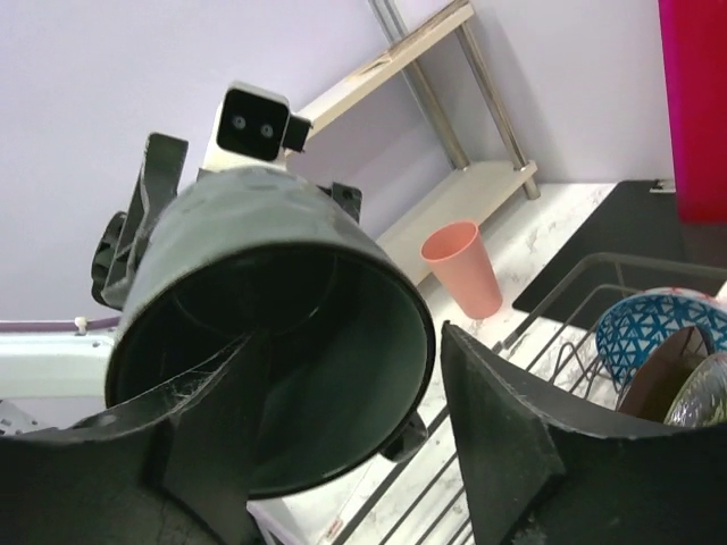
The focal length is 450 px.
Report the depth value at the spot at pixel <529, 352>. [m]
0.55 metres from the camera.
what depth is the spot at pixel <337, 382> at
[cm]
Somewhere near 17 centimetres.
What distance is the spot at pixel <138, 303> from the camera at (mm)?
The camera is 102 millimetres from the spot at pixel <138, 303>.
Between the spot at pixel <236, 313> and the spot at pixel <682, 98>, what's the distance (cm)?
Around 58 centimetres.
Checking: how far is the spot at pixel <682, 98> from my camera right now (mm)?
About 514 millimetres from the camera.
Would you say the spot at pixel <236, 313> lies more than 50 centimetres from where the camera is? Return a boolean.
False
